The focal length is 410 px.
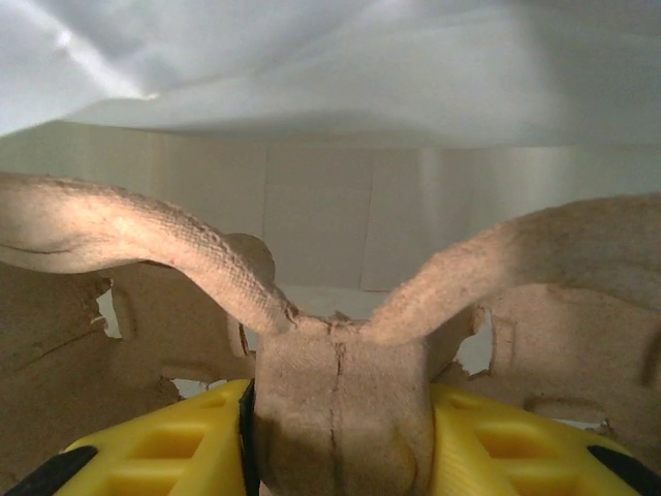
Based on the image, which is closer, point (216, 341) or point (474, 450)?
point (474, 450)

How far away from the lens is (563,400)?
0.096 m

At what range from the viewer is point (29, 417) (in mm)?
93

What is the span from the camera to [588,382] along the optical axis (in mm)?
95

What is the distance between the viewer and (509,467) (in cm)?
5.7

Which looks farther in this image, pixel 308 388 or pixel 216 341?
pixel 216 341

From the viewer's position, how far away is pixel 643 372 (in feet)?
0.304

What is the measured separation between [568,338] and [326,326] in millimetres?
62

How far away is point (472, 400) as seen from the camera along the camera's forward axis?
78 millimetres

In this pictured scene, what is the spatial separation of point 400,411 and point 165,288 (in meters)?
0.067

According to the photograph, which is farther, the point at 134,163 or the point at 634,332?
the point at 134,163

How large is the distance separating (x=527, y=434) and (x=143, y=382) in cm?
9.7

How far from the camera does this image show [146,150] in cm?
25.6

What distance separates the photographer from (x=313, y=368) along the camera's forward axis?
0.068 m

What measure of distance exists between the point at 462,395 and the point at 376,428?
2.4 centimetres

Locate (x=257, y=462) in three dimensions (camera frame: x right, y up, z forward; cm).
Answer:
(-1.4, -4.0, 7.7)

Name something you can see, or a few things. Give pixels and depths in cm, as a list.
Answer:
- brown pulp cup carrier (336, 383): 6.7 cm

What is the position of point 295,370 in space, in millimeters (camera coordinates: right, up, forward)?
(-6, -20, 68)
